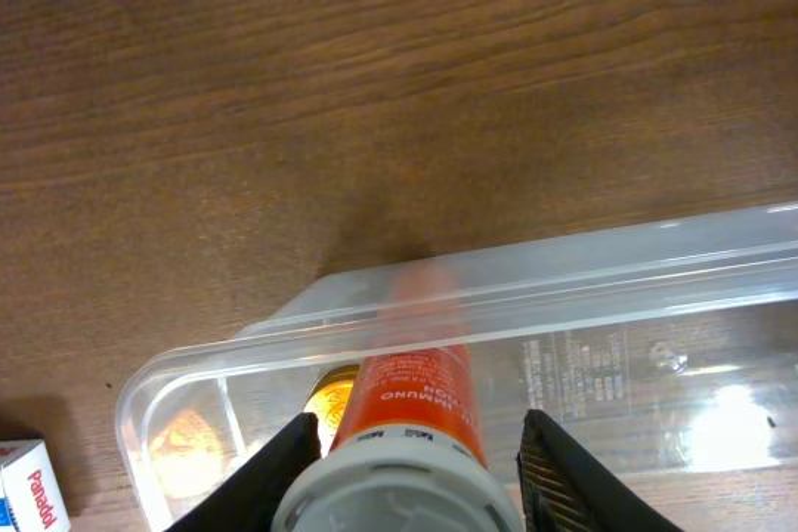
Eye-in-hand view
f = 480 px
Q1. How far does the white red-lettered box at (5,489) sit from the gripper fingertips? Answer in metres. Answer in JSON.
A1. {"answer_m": 0.226}

